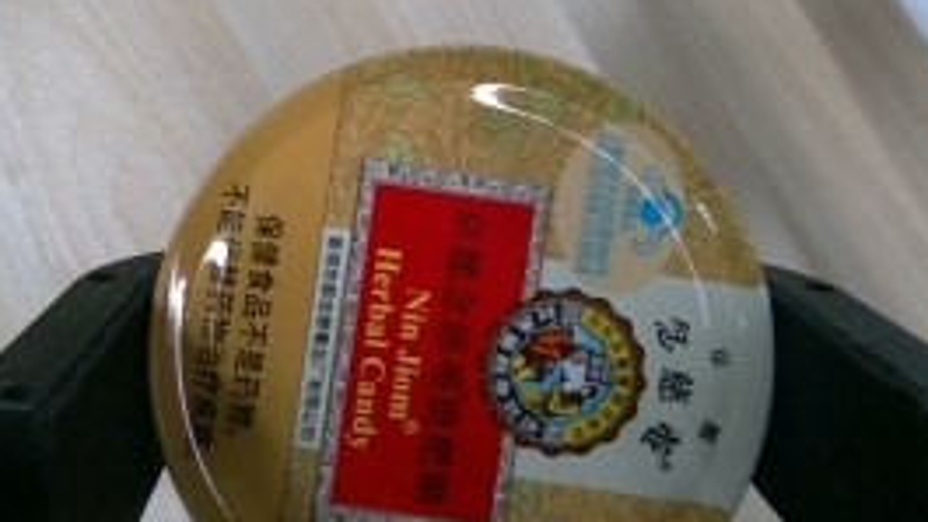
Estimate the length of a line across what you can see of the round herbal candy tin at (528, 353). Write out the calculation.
Physical size ≈ 5.9 cm
Edges: (152, 353), (768, 353)
Size in the image = 768 − 152 = 616 px
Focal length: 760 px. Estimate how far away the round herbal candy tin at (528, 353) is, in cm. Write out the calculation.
Depth = focal length × physical size ÷ size in the image = 760 × 5.9 ÷ 616 = 7.3 cm
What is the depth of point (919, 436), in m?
0.062
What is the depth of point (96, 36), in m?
0.162
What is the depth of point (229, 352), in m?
0.072
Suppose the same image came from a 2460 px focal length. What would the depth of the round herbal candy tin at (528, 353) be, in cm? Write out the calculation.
Depth = focal length × physical size ÷ size in the image = 2460 × 5.9 ÷ 616 = 23.6 cm
